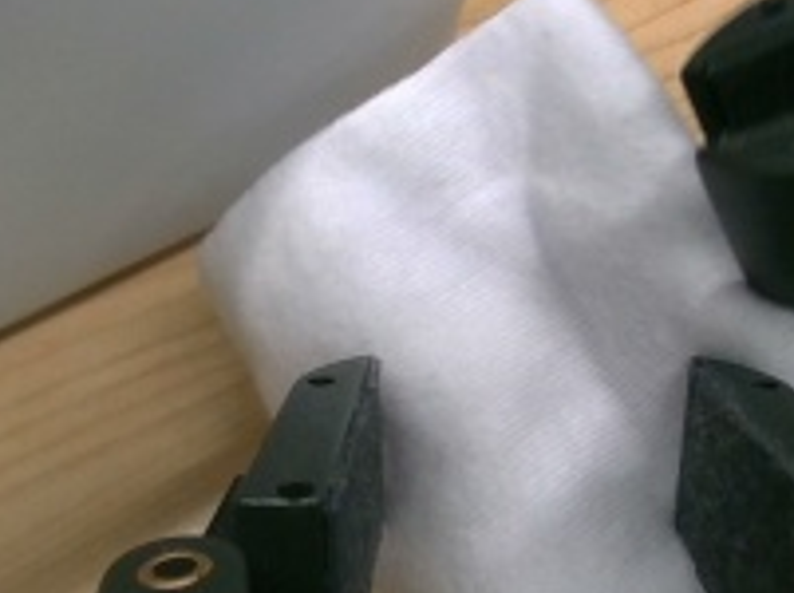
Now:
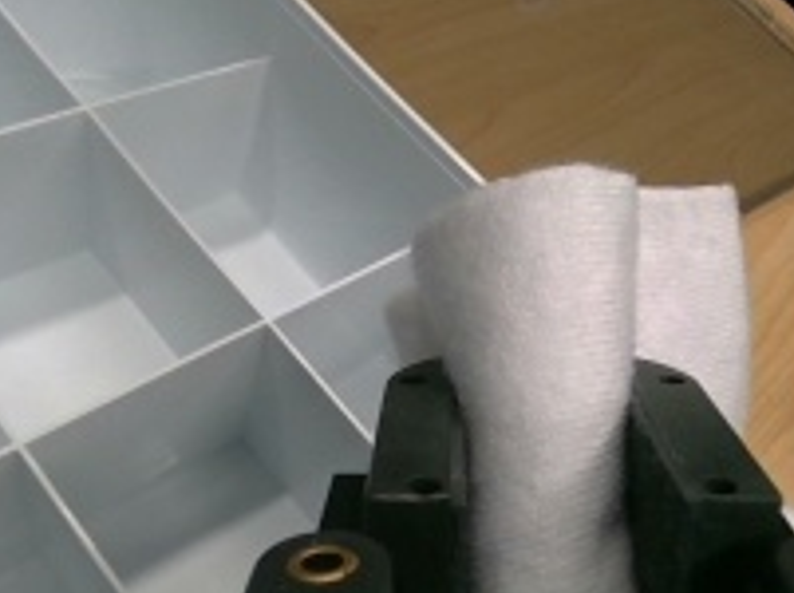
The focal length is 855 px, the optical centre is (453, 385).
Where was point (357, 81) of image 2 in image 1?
out of view
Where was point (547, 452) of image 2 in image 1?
moved
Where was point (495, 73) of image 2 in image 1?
out of view
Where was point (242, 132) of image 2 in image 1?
out of view
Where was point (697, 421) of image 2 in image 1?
on the gripper
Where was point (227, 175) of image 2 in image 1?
out of view
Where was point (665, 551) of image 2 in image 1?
on the gripper
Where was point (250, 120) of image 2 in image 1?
out of view
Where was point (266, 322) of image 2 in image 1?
out of view
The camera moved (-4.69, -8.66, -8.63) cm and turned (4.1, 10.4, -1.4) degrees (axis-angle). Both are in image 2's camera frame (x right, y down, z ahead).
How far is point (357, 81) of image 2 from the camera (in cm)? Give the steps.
Match in image 1: out of view, so can't triangulate
Estimated depth ≈ 23.2 cm
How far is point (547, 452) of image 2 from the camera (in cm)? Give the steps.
Match in image 1: it moved, so can't triangulate
Estimated depth ≈ 8.8 cm
